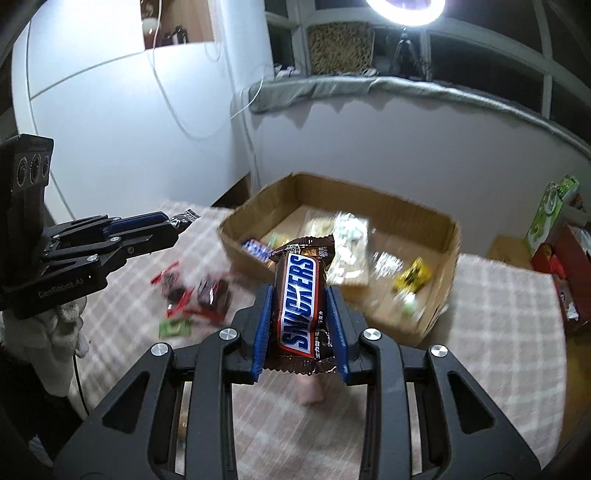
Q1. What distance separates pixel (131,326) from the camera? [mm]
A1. 230 millimeters

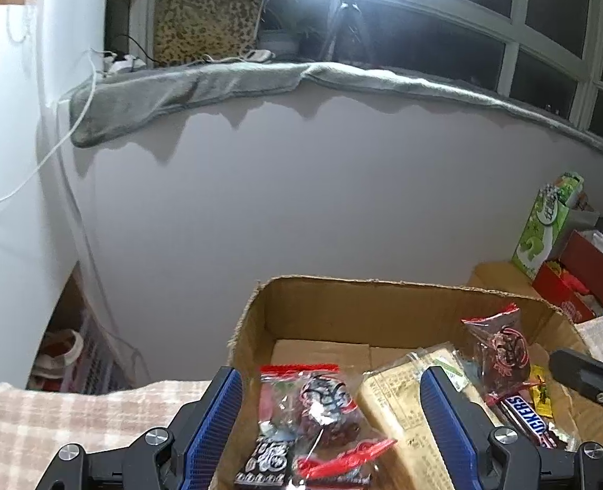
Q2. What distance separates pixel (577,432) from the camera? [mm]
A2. 150 millimeters

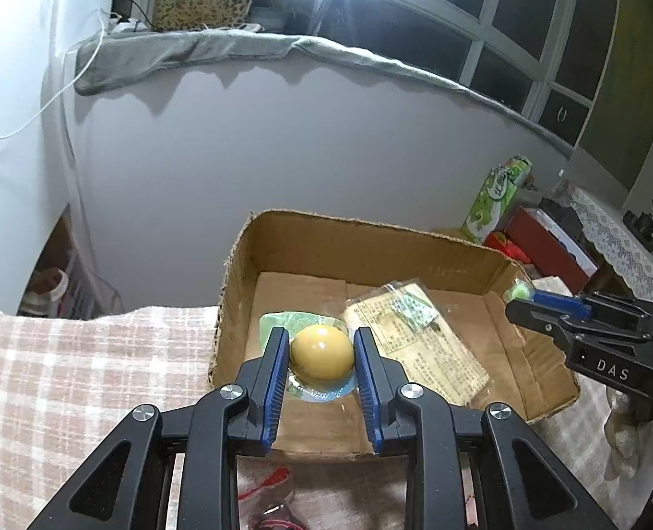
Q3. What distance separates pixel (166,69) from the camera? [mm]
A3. 370 millimeters

